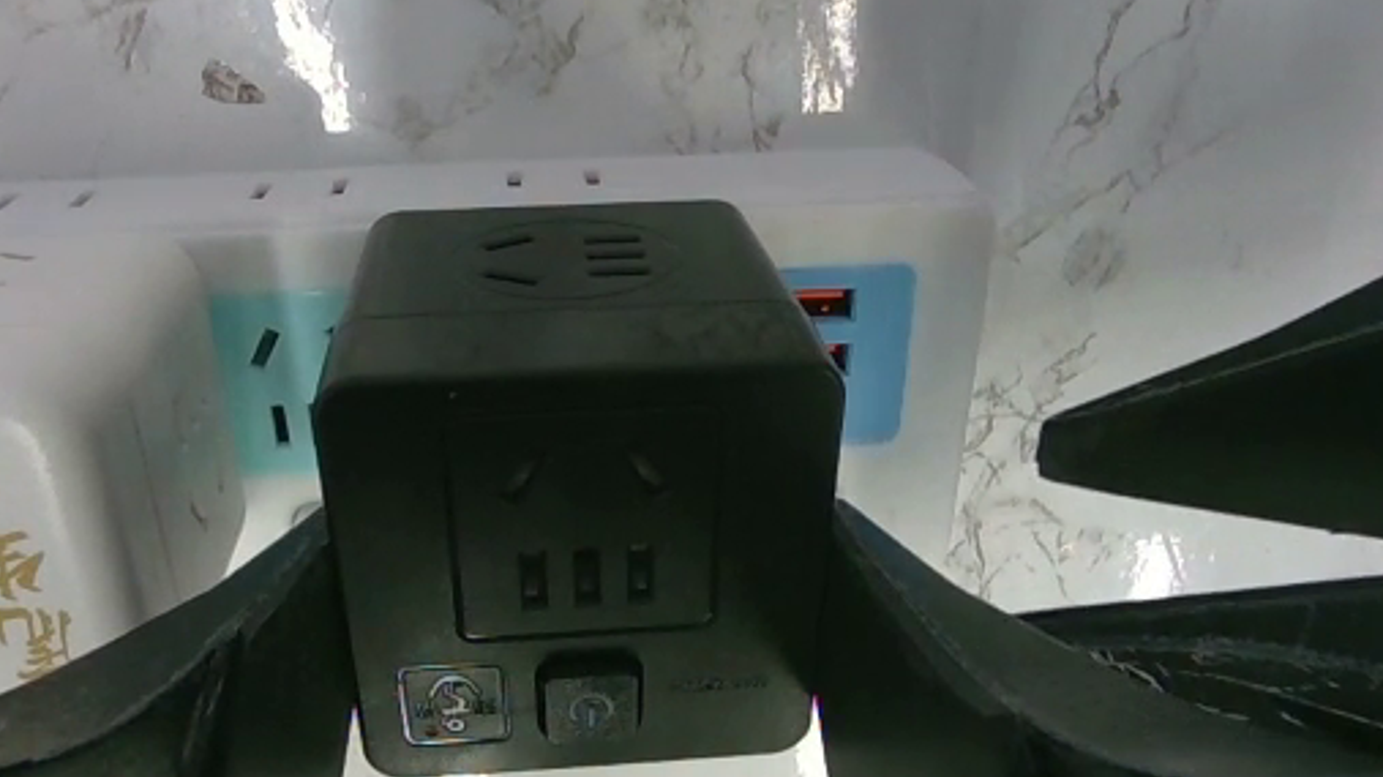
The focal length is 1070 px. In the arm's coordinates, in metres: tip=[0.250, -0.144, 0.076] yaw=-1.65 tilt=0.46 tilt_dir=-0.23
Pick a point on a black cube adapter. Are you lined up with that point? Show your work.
Black cube adapter: at (579, 407)
Going straight down, the gripper lands at: (587, 524)
Gap right in the image ≈ -0.002 m
Gap up in the image ≈ 0.029 m
Image right, in the arm's axes = (cos(yaw), sin(yaw)) = (cos(-1.65), sin(-1.65)) = (-0.079, -0.997)
Image up, in the arm's axes = (-sin(yaw), cos(yaw)) = (0.997, -0.079)
Move = gap right × image right + gap up × image up = -0.002 × (-0.079, -0.997) + 0.029 × (0.997, -0.079) = (0.029, 0.000) m
New position = tip + move = (0.250, -0.144) + (0.029, 0.000) = (0.279, -0.144) m
Length of the move = √(0.029² + 0.000²) = 0.029 m
Lined up (within 0.02 m)? 0.029 ≥ 0.02, so no
